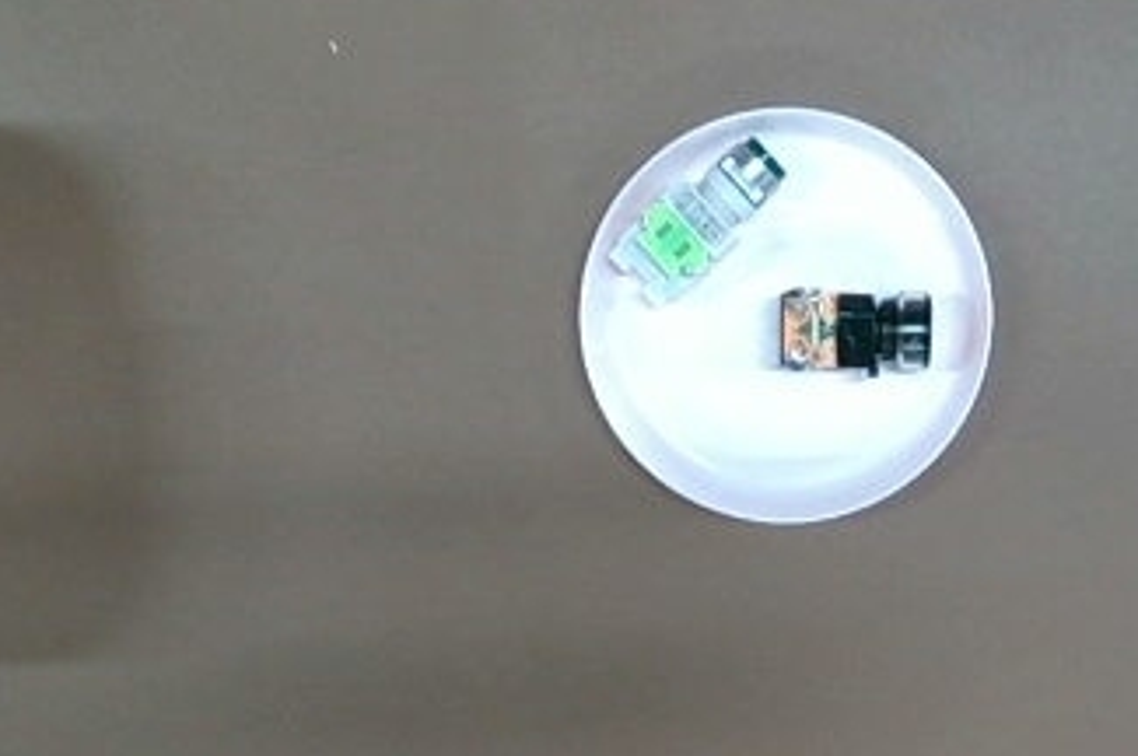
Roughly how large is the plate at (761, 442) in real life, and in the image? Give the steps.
Physical size: about 18.4 cm
Edges: (786, 110), (786, 523)
Size in the image = 523 - 110 = 413 px
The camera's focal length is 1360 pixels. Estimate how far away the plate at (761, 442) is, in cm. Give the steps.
Distance from the camera = focal length * physical size / size in the image = 1360 * 18.4 / 413 = 60.6 cm
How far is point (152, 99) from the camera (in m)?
0.621
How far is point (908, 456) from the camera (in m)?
0.615
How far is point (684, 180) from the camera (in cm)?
58.5
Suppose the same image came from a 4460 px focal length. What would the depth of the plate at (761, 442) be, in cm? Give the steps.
Distance from the camera = focal length * physical size / size in the image = 4460 * 18.4 / 413 = 198.7 cm
